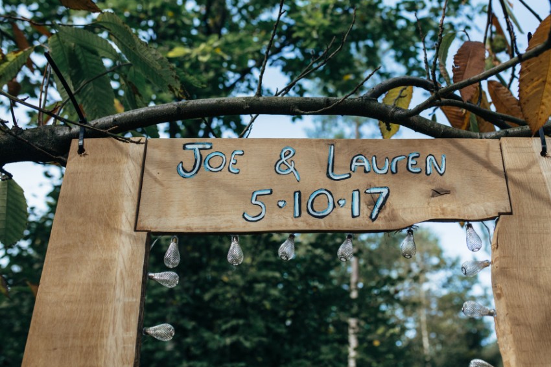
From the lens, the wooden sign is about 42 inches away.
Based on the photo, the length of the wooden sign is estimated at 20 inches.
